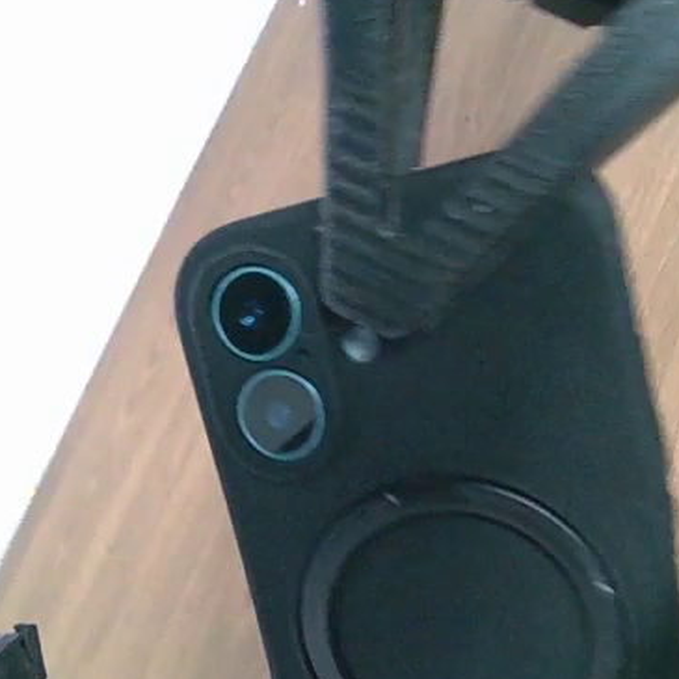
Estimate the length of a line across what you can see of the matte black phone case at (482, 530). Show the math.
Actual size ~ 7.2 cm
Opposite edges: (250, 580), (666, 492)
Size in pixels = sqrt((666 - 250)**2 + (580 - 492)**2) = 425 px
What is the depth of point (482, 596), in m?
0.120
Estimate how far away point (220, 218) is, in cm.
50.1
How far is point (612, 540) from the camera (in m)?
0.113
